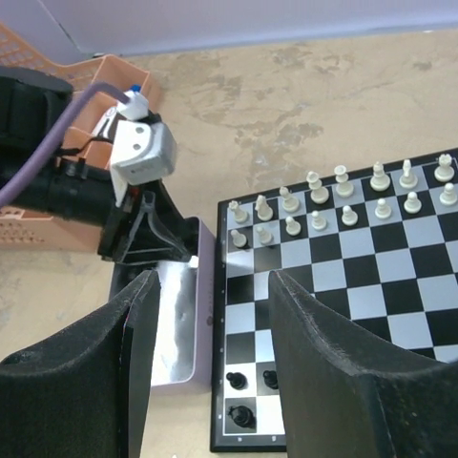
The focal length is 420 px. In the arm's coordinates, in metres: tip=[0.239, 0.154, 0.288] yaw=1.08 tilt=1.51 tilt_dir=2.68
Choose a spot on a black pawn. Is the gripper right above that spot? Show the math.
Black pawn: at (236, 377)
Going straight down, the gripper lands at: (342, 416)
Gap right in the picture ≈ -0.092 m
Gap up in the picture ≈ 0.041 m
Picture right, in the arm's axes = (cos(yaw), sin(yaw)) = (cos(1.08), sin(1.08)) = (0.471, 0.882)
Picture up, in the arm's axes = (-sin(yaw), cos(yaw)) = (-0.882, 0.471)
Move = gap right × picture right + gap up × picture up = -0.092 × (0.471, 0.882) + 0.041 × (-0.882, 0.471) = (-0.079, -0.062) m
Goal = tip + move = (0.239, 0.154) + (-0.079, -0.062) = (0.160, 0.092) m
Distance to move = √((-0.079)² + (-0.062)²) = 0.100 m
Lined up (within 0.02 m)? 0.100 ≥ 0.02, so no
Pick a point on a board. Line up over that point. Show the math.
Board: at (410, 272)
Going straight down, the gripper lands at: (342, 416)
Gap right in the picture ≈ 0.083 m
Gap up in the picture ≈ 0.119 m
Picture right, in the arm's axes = (cos(yaw), sin(yaw)) = (cos(1.08), sin(1.08)) = (0.471, 0.882)
Picture up, in the arm's axes = (-sin(yaw), cos(yaw)) = (-0.882, 0.471)
Move = gap right × picture right + gap up × picture up = 0.083 × (0.471, 0.882) + 0.119 × (-0.882, 0.471) = (-0.066, 0.129) m
Goal = tip + move = (0.239, 0.154) + (-0.066, 0.129) = (0.173, 0.283) m
Distance to move = √((-0.066)² + 0.129²) = 0.145 m
Lined up before moving (within 0.02 m)? 0.145 ≥ 0.02, so no
